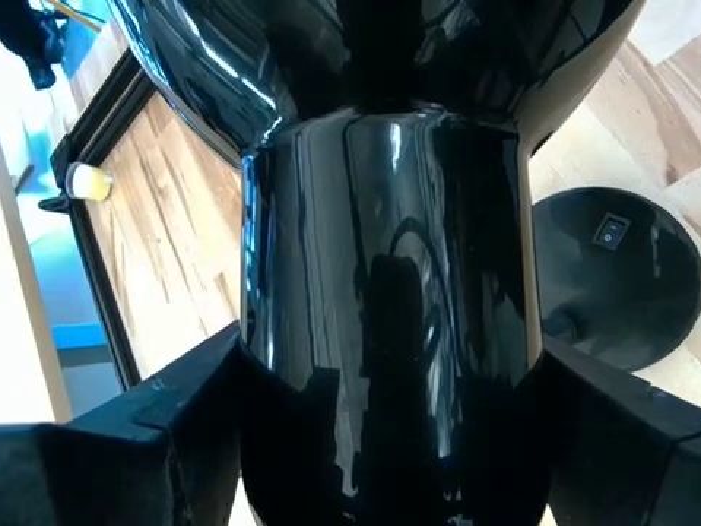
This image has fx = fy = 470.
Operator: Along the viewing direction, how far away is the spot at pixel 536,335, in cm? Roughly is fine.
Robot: 9 centimetres
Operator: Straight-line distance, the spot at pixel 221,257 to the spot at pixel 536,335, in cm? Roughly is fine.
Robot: 50 centimetres
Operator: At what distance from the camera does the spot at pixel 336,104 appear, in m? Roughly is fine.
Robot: 0.08 metres
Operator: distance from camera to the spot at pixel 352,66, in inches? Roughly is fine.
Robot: 3 inches
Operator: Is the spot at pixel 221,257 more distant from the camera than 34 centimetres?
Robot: yes
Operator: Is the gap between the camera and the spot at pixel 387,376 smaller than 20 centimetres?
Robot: yes
